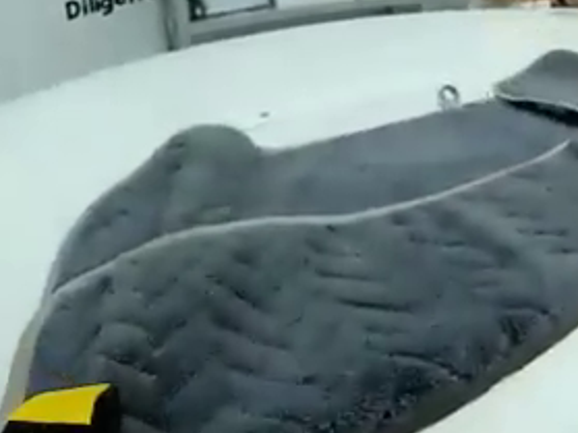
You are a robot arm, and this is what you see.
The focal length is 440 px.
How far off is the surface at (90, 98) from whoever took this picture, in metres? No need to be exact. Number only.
0.62

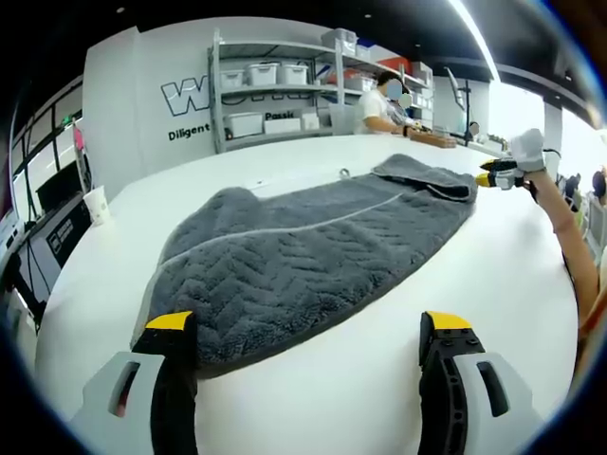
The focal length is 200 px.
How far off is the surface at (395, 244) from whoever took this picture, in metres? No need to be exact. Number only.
0.19

